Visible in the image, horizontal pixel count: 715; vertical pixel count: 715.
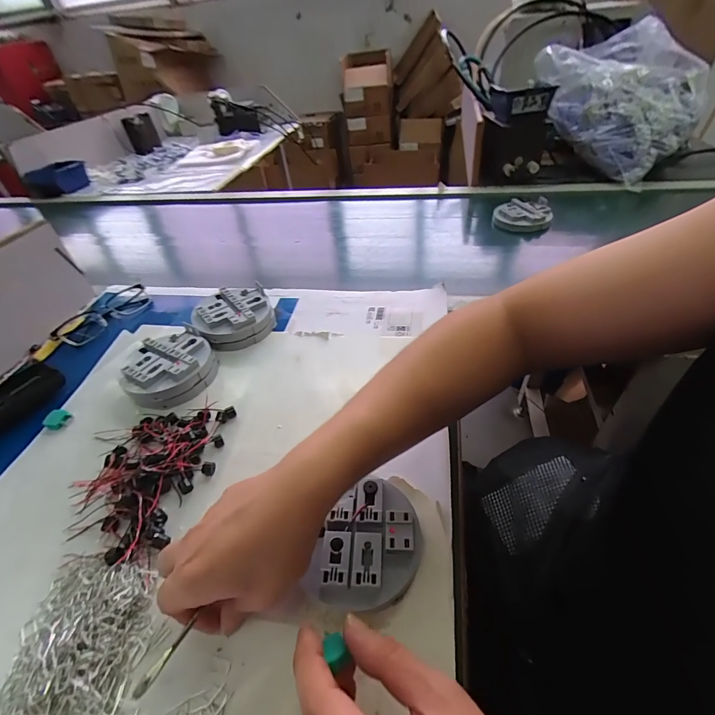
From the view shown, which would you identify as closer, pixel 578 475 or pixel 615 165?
pixel 578 475

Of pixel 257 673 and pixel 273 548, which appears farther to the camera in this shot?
pixel 257 673

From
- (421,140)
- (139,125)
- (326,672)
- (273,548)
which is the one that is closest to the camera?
(326,672)

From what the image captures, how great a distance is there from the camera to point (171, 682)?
24.3 centimetres

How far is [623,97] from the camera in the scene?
30.01 inches

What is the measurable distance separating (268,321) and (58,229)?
3.616 feet

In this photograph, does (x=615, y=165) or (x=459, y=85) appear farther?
(x=459, y=85)

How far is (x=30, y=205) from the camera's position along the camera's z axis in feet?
3.46

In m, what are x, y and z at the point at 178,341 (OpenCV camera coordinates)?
(-0.222, -0.020, 0.455)

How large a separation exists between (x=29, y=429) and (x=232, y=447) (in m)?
0.24

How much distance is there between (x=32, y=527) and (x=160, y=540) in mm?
134

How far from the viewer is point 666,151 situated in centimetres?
75.3

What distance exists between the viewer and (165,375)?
0.41 metres

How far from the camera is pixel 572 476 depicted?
0.41 meters

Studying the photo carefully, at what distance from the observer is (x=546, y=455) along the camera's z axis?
0.44 metres

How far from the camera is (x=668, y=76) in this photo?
0.79 metres

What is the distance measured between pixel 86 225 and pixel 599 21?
1565 mm

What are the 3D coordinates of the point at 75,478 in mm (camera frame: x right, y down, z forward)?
(-280, 120, 365)

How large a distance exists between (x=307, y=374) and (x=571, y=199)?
2.400 feet

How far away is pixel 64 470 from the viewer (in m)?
0.38

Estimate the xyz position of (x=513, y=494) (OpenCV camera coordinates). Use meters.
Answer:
(0.178, 0.157, 0.420)

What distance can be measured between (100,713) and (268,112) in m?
1.66

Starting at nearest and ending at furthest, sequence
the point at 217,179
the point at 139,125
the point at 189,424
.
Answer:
the point at 189,424 < the point at 217,179 < the point at 139,125
